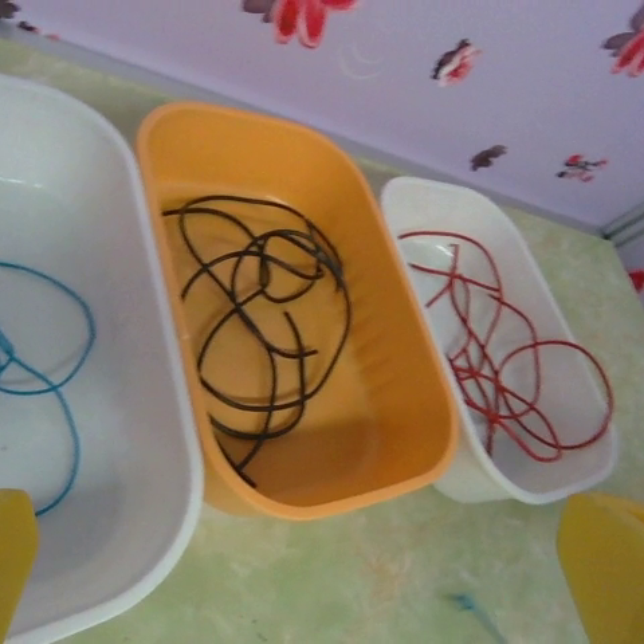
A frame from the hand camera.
Q1. Test item: indicate whether the orange bin at pixel (374, 436) is located left or right of the gripper.
A1. Right.

Q2. How far away does the orange bin at pixel (374, 436) sit from the point where this was shot, in inches? A rough figure will do. Write numbers in words.
A2. Thirteen inches.

